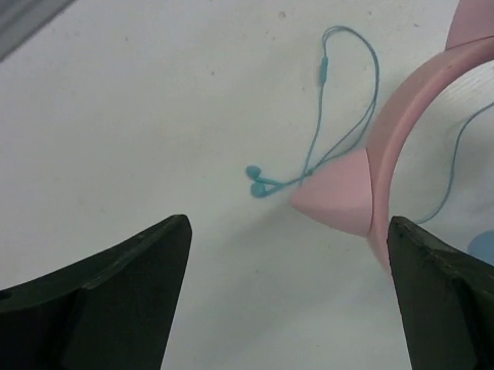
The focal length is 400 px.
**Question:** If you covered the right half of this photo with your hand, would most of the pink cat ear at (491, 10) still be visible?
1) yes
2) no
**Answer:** 2

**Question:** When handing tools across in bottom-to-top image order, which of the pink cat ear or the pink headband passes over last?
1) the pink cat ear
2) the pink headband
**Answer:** 1

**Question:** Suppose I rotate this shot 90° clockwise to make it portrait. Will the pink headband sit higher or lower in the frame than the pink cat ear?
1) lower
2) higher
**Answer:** 2

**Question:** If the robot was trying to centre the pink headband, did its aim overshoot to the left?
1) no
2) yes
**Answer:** 2

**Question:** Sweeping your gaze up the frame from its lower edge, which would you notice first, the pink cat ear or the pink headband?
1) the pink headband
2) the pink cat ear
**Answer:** 1

